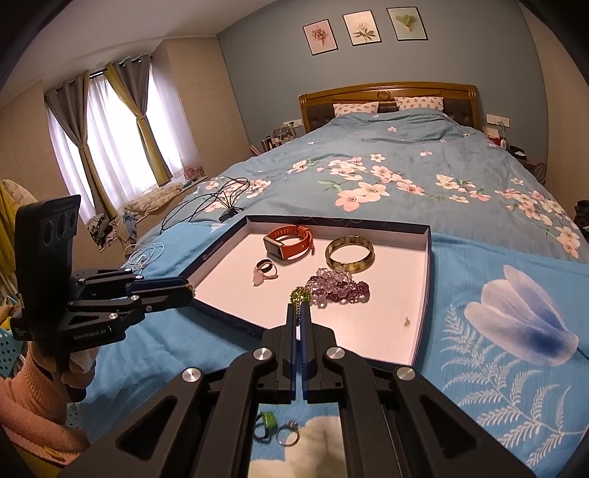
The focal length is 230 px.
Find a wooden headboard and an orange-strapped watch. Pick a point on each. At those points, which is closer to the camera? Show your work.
Wooden headboard: at (461, 102), depth: about 119.4 cm
Orange-strapped watch: at (283, 251), depth: about 29.7 cm
Depths: 29.7 < 119.4
Closer to the camera: orange-strapped watch
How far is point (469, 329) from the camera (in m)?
0.15
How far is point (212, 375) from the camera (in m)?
0.07
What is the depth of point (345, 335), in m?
0.20
